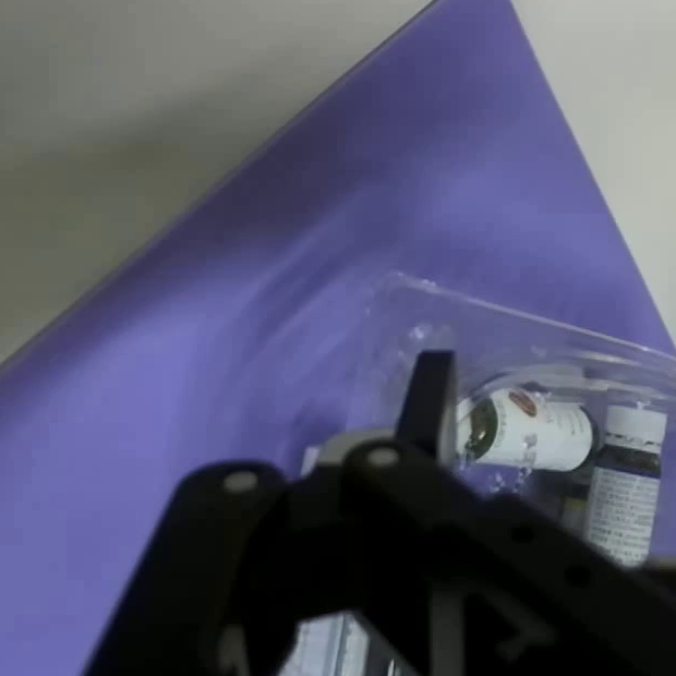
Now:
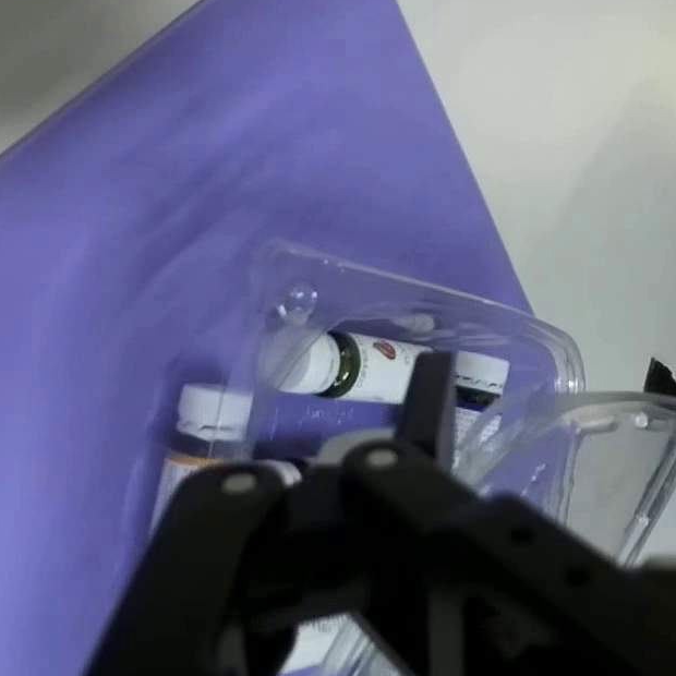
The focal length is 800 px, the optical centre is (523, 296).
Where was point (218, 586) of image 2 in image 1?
on the gripper
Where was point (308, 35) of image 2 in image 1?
[450, 103]
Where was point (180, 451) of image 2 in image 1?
hidden
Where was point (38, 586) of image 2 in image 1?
out of view
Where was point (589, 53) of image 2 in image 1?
out of view
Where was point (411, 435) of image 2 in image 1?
on the gripper
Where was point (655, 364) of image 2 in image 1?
out of view
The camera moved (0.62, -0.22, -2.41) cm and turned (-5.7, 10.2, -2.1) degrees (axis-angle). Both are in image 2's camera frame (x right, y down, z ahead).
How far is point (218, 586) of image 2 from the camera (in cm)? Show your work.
Same point in image 1: it moves with the camera, so can't triangulate
Estimated depth: about 8.9 cm
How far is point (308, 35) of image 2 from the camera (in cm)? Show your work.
Same point in image 1: (450, 103)
Lens distortion: small
Without the rotation = (450, 103) rotated by (5.7, -10.2, 2.1) degrees = (307, 3)
Parallax in y = 3 - 35 = -32 px
Pixels from centre = 3 - 296 = -293 px
Depth = (focal length * move down - pixels from centre * move ahead) / parallax = (800 * (-0.22) - (-293) * (-2.41)) / (-32) = (-176 - 706.13) / (-32) = -882.13 / (-32) = 27.6 cm
